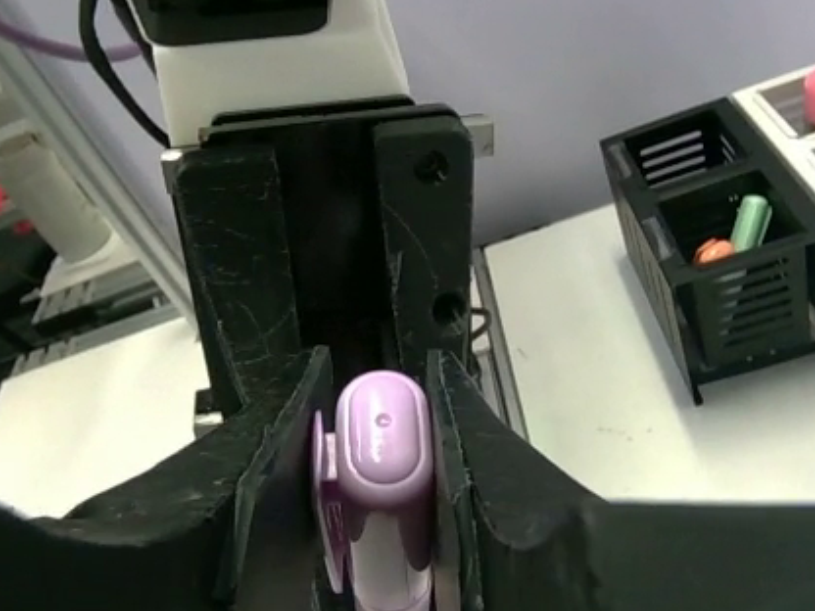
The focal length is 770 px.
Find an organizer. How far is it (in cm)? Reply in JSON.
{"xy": [749, 312], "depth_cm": 53.2}
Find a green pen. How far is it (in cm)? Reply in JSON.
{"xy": [753, 220], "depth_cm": 54.0}
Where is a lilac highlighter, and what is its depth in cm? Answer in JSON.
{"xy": [375, 465], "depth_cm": 11.0}
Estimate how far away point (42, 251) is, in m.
1.579
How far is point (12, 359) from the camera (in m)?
2.538
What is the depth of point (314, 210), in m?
0.178
